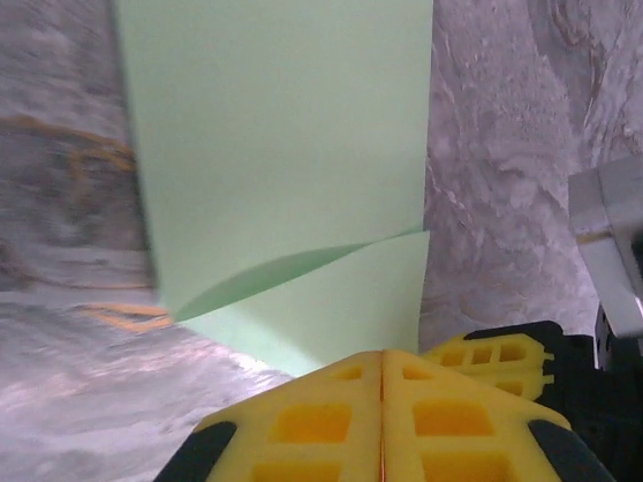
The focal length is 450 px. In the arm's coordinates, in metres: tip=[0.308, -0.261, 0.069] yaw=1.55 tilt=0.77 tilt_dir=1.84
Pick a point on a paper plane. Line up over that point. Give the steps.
Paper plane: pixel (275, 103)
Where the gripper would land: (252, 292)
Gap right in the picture ≈ 0.011 m
Gap up in the picture ≈ 0.054 m
Picture right, in the arm's axes = (cos(yaw), sin(yaw)) = (cos(1.55), sin(1.55)) = (0.021, 1.000)
Picture up, in the arm's axes = (-sin(yaw), cos(yaw)) = (-1.000, 0.021)
Move = gap right * picture right + gap up * picture up = 0.011 * (0.021, 1.000) + 0.054 * (-1.000, 0.021) = (-0.054, 0.012) m
New position = tip + move = (0.308, -0.261) + (-0.054, 0.012) = (0.254, -0.249) m
Length of the move = sqrt((-0.054)^2 + 0.012^2) = 0.055 m
Already lined up (within 0.02 m)? 0.055 >= 0.02, so no
